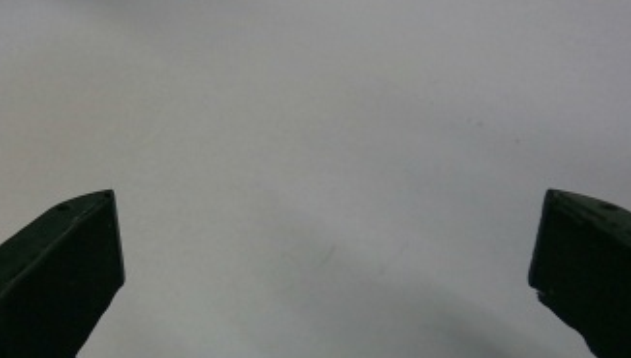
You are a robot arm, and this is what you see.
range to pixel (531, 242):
14.1 centimeters
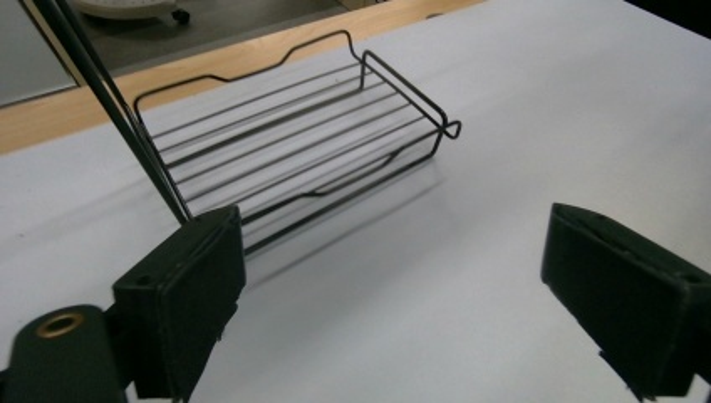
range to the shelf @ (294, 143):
31.5 centimeters
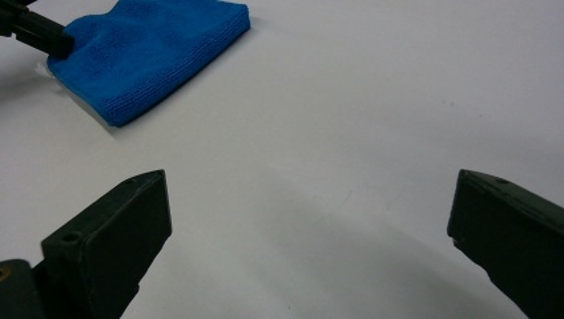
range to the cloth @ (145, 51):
25.0 centimeters
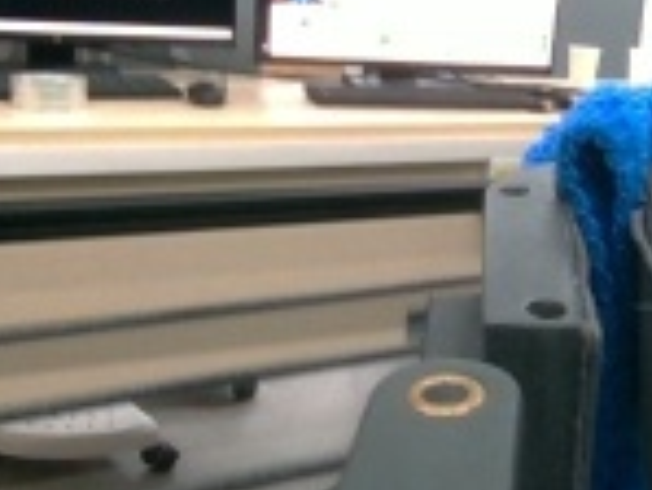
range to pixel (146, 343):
151.2 centimeters
